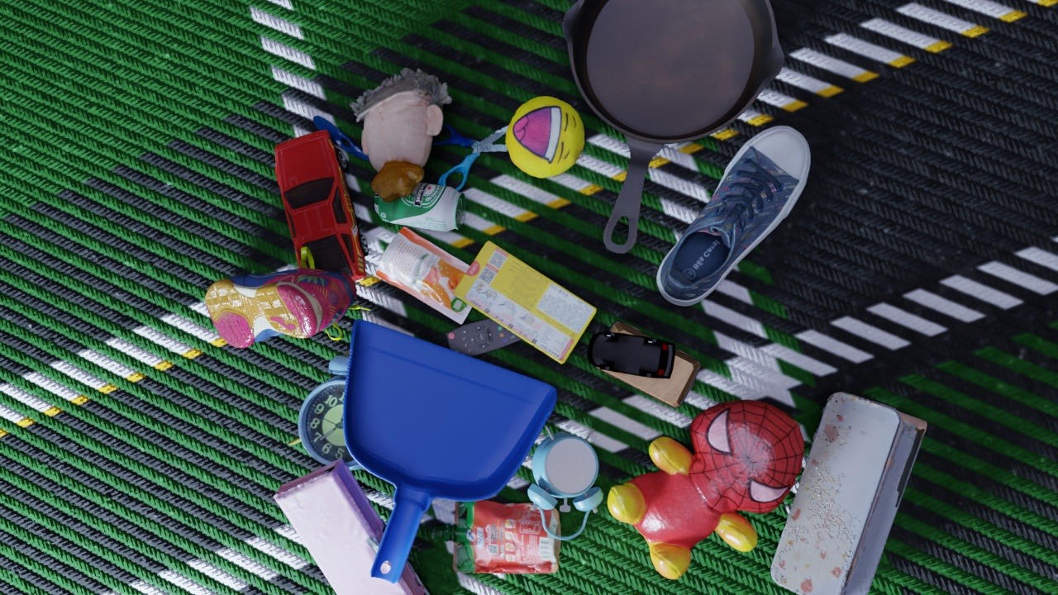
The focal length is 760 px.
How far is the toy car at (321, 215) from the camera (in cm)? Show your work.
Opposite edges: (319, 131), (356, 281)
True size ≈ 18.7 cm
Size in the image = √((356 − 319)² + (281 − 131)²) = 154 px
Depth = focal length × true size ÷ size in the image = 760 × 18.7 ÷ 154 = 92.3 cm
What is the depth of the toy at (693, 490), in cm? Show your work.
Opposite edges: (647, 545), (799, 424)
True size ≈ 21.0 cm
Size in the image = √((799 − 647)² + (545 − 424)²) = 194 px
Depth = focal length × true size ÷ size in the image = 760 × 21.0 ÷ 194 = 82.3 cm
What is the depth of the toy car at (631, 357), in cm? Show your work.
Opposite edges: (587, 348), (674, 361)
True size ≈ 9.3 cm
Size in the image = √((674 − 587)² + (361 − 348)²) = 88 px
Depth = focal length × true size ÷ size in the image = 760 × 9.3 ÷ 88 = 80.3 cm
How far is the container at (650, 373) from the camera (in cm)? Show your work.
Opposite edges: (592, 336), (691, 387)
True size ≈ 12.5 cm
Size in the image = √((691 − 592)² + (387 − 336)²) = 111 px
Depth = focal length × true size ÷ size in the image = 760 × 12.5 ÷ 111 = 85.6 cm
